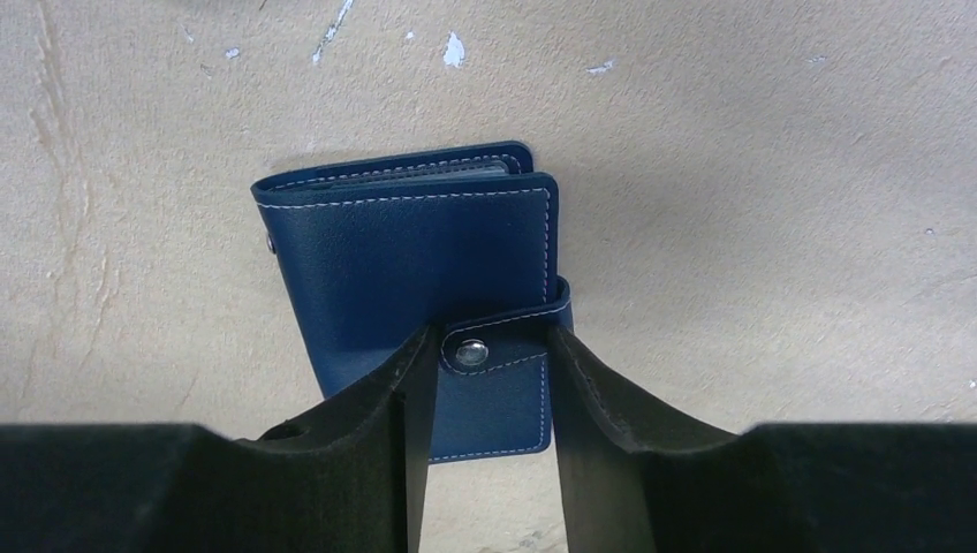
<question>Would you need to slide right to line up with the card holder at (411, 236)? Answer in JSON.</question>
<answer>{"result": false}</answer>
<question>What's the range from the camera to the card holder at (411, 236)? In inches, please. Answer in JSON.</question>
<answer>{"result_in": 5.2}</answer>
